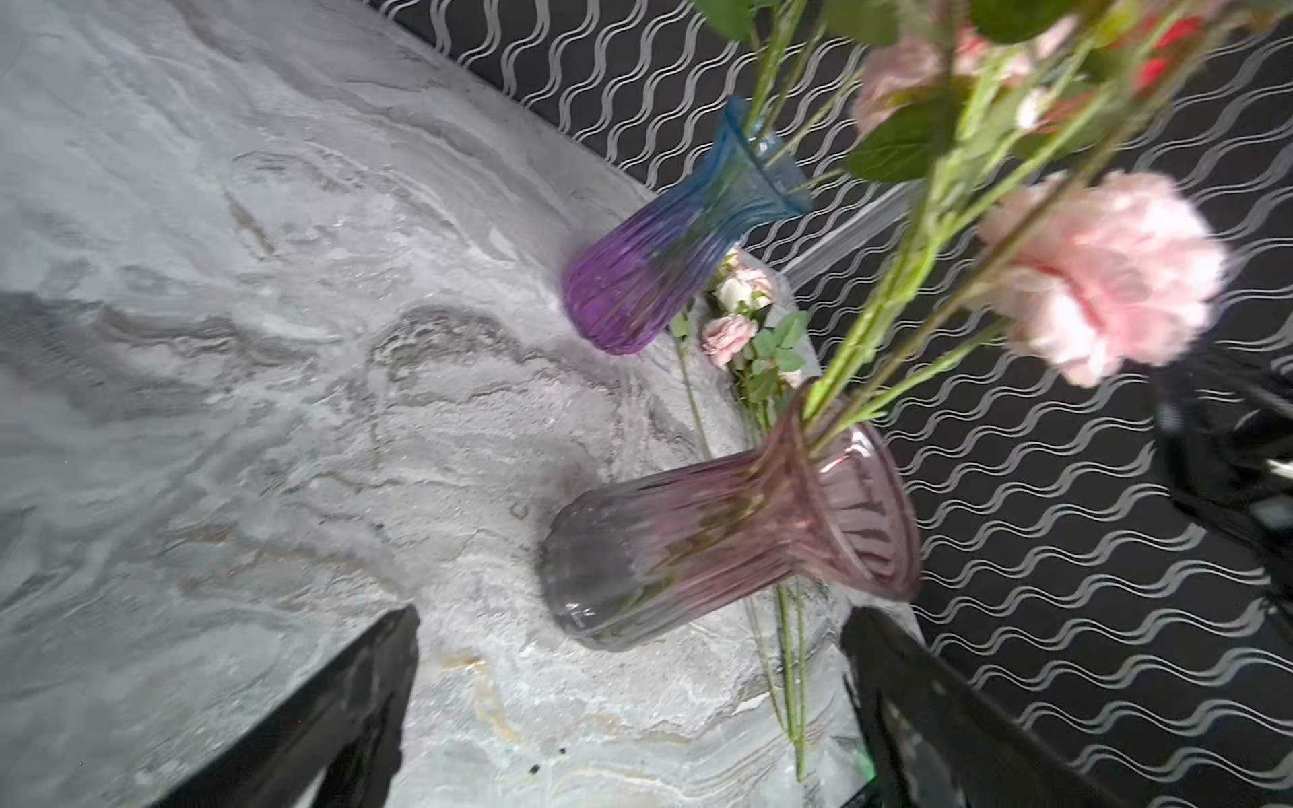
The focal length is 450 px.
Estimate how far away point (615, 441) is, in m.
0.412
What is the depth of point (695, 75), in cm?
59.3
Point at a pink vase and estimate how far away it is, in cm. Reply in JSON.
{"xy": [662, 545], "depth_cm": 24.8}
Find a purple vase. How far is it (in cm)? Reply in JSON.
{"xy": [644, 271], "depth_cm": 39.9}
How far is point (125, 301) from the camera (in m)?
0.229
